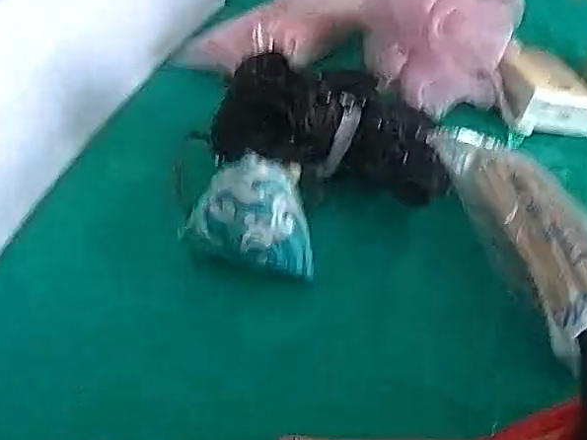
If the image were flipped so that left becomes right, which side of the pink puff would the blue-white pouch be on, right or left? -> right
Were the wrist camera rolled upside down about its lens axis, would the blue-white pouch show up to the left or right of the pink puff? -> right
